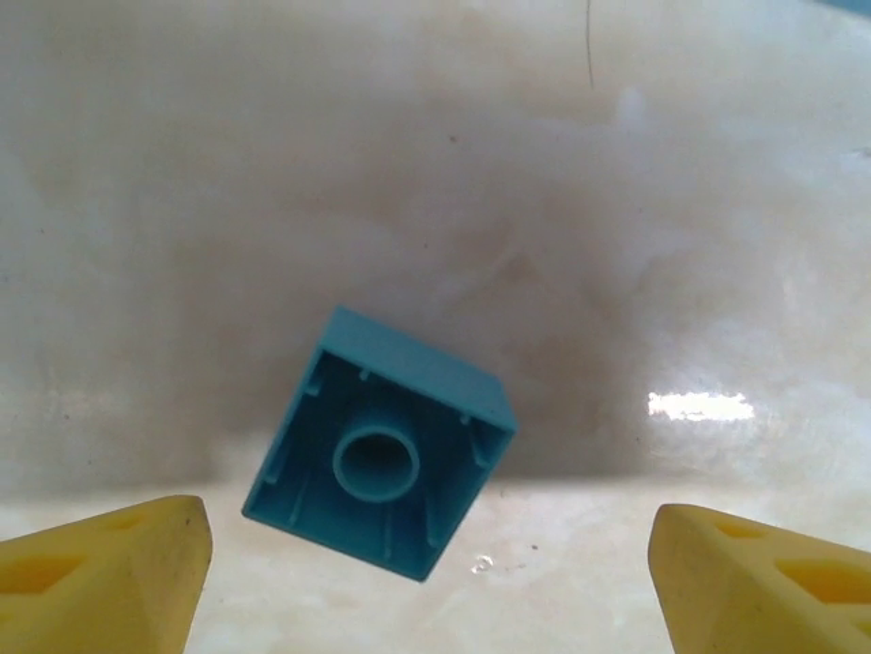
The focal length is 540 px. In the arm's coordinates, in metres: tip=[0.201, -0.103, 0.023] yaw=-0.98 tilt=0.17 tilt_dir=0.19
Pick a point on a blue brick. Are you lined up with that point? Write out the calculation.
Blue brick: pixel (364, 491)
Spot straight below the gripper: (431, 527)
Error right in the image ≈ -0.011 m
Error up in the image ≈ 0.012 m
Image right, in the arm's axes = (cos(yaw), sin(yaw)) = (cos(-0.98), sin(-0.98)) = (0.557, -0.830)
Image up, in the arm's axes = (-sin(yaw), cos(yaw)) = (0.830, 0.557)
Move = error right × image right + error up × image up = -0.011 × (0.557, -0.830) + 0.012 × (0.830, 0.557) = (0.004, 0.016) m
Goal = tip + move = (0.201, -0.103) + (0.004, 0.016) = (0.205, -0.087) m
Distance to move = √(0.004² + 0.016²) = 0.016 m
Lined up (within 0.02 m)? 0.016 < 0.02, so yes
